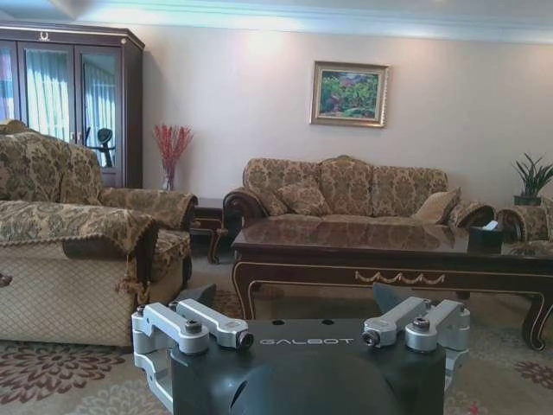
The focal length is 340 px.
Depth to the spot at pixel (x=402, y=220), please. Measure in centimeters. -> Maybe 318.1 cm.
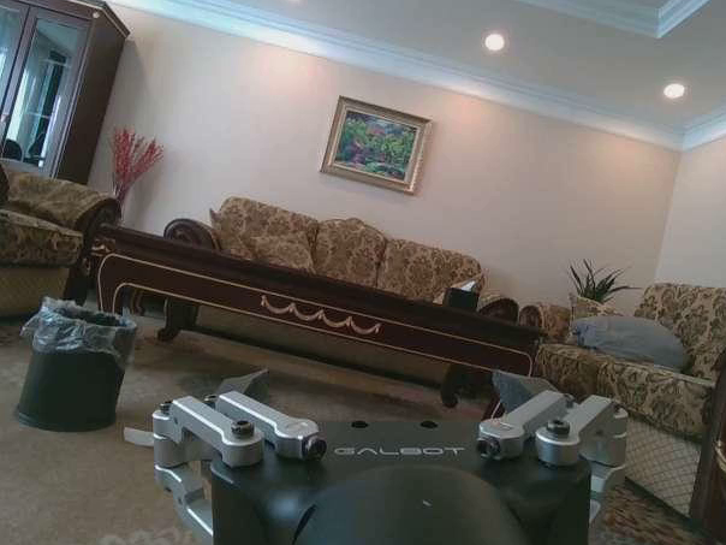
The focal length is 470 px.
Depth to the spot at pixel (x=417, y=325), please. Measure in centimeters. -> Maybe 178.4 cm.
